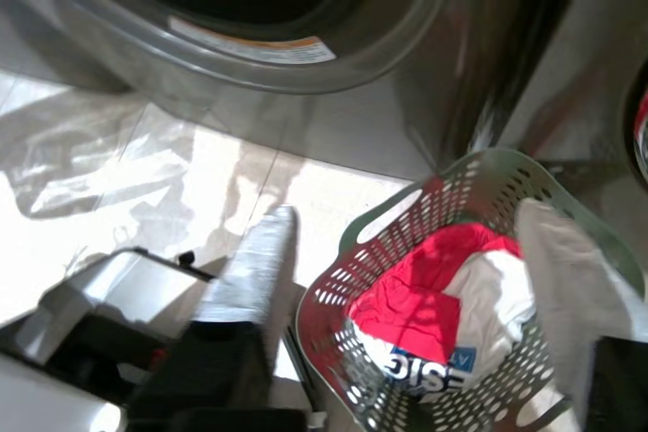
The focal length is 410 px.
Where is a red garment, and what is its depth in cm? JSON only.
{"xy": [402, 313], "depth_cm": 68.0}
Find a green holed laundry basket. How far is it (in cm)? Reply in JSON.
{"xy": [478, 191], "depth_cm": 59.9}
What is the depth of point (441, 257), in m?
0.683
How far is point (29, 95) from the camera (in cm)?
93.1
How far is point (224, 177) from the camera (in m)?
0.838
